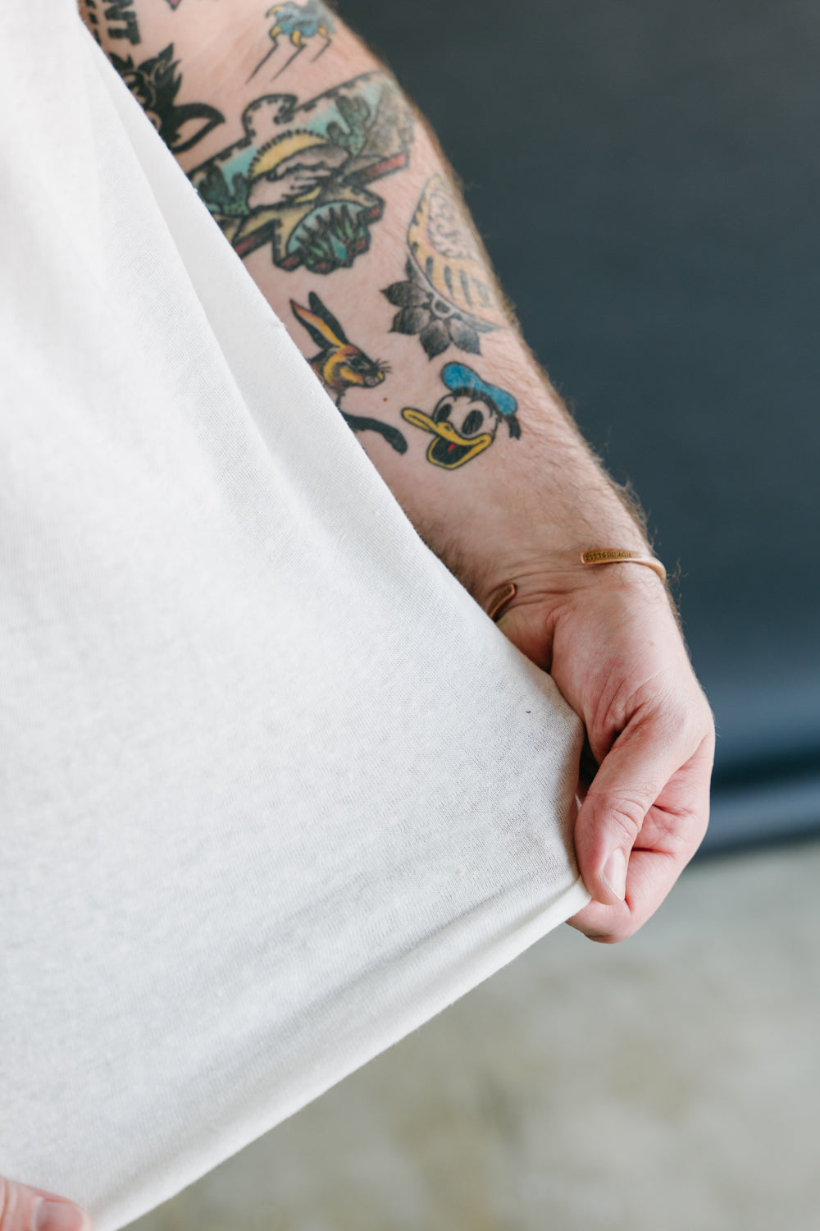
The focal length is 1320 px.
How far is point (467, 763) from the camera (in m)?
0.414
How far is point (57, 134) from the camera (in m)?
0.376
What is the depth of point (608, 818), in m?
0.407
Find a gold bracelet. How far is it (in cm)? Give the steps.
Position in the image: (622, 558)
Edges: (581, 553), (662, 566)
Size in the image = sqrt((662 - 581)**2 + (566 - 553)**2) = 82 px
Physical size ~ 2.9 cm
Depth = focal length * physical size / size in the image = 1320 * 2.9 / 82 = 46.7 cm
